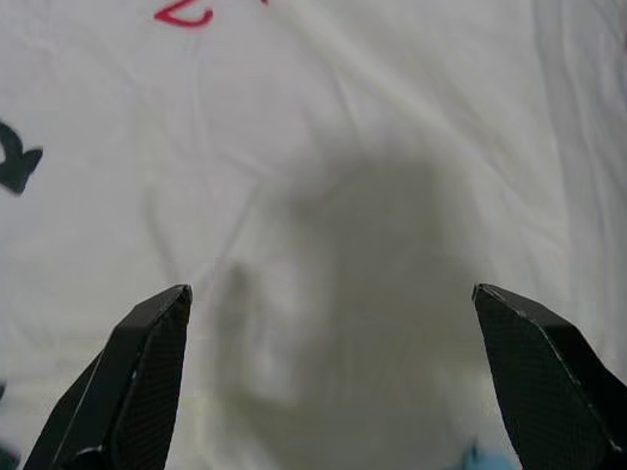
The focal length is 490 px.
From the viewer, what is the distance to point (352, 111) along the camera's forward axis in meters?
0.205

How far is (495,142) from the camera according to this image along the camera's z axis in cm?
21.5

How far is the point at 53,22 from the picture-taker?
6.74 inches

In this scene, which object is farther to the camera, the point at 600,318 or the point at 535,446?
the point at 600,318

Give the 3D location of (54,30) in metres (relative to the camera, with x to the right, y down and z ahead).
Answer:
(-0.094, -0.074, 0.171)

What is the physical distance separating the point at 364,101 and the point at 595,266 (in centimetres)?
12.2

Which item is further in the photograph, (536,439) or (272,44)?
(272,44)

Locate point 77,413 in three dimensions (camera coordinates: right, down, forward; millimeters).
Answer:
(-35, 26, 70)

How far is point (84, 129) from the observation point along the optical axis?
173 mm

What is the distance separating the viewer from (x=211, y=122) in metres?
0.189

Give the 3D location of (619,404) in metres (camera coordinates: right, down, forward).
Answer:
(0.044, 0.024, 0.072)

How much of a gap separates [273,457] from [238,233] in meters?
0.080

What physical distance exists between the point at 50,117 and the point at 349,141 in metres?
0.113

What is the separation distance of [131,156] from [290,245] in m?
0.068

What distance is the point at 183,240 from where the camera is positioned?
178mm

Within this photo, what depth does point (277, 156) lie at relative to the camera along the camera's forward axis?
0.192 meters

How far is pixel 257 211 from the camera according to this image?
7.32 inches

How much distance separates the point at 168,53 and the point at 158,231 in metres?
0.068

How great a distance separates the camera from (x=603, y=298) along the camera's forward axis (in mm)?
215

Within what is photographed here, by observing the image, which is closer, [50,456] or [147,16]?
[50,456]

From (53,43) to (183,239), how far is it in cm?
8.4
